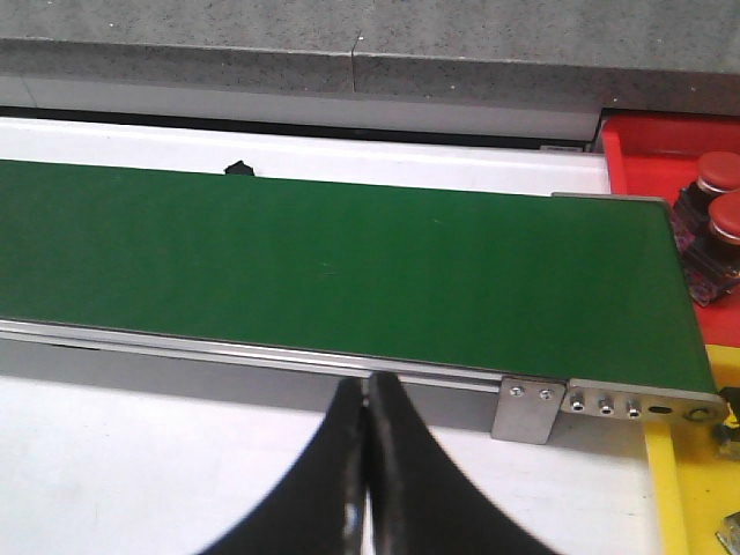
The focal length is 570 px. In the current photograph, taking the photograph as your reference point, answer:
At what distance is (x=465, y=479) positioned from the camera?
77 mm

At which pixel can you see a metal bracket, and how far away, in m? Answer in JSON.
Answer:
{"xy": [530, 407], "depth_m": 0.322}

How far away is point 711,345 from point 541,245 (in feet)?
0.396

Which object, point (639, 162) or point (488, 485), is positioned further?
point (639, 162)

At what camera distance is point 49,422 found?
0.380 m

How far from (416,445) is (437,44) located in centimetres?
47.9

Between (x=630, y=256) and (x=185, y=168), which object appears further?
(x=185, y=168)

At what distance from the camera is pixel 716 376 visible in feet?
1.158

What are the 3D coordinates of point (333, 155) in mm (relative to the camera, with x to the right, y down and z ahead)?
(-32, -108, 563)

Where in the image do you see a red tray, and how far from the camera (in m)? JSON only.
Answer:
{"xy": [646, 145], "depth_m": 0.522}

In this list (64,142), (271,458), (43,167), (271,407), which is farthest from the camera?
(64,142)

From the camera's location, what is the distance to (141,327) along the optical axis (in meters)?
0.339

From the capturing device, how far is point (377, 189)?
0.413m

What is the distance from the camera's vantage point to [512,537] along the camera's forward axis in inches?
2.49

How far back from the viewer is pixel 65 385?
0.398m

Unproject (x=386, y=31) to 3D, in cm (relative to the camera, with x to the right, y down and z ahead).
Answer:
(1.9, -21.4, 52.7)

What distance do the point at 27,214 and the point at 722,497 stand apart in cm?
48.7

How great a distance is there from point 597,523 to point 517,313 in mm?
122

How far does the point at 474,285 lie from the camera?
35.1cm
